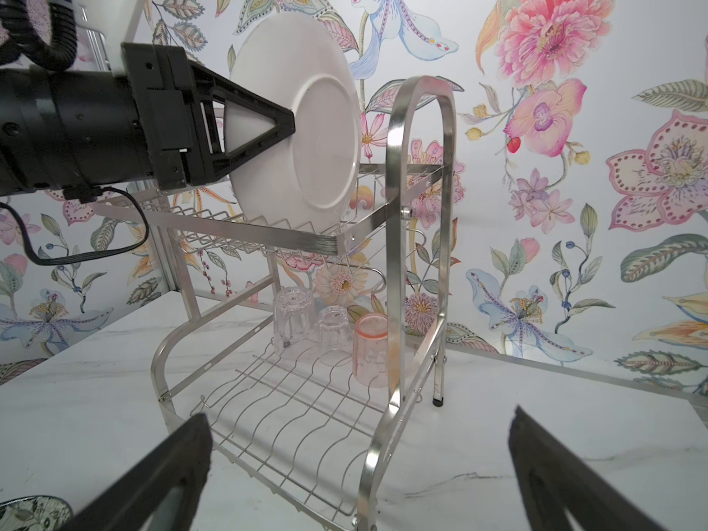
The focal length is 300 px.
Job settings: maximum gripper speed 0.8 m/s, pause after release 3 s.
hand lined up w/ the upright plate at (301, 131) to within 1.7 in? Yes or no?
No.
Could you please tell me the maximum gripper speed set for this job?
0.8 m/s
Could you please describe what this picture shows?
A black robotic gripper is at a white plate standing on the upper tier of a metal dish rack, with cups on the lower tier and floral wallpaper behind.
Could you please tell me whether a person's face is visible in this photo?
No, there isn't one.
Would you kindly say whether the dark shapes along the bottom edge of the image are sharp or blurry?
They are blurry.
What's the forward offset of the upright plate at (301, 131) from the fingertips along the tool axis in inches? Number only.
8.1
